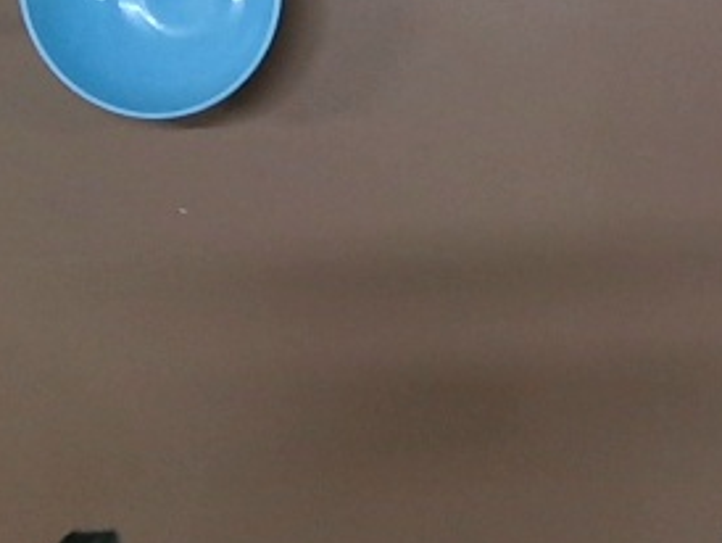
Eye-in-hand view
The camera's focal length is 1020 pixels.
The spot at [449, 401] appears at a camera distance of 600 mm.
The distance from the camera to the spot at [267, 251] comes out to 596 mm.
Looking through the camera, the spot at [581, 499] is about 602 mm away.
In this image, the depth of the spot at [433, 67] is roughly 558 mm.
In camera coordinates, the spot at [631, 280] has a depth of 568 mm.
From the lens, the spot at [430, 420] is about 604 mm away.
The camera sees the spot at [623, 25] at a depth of 537 mm.
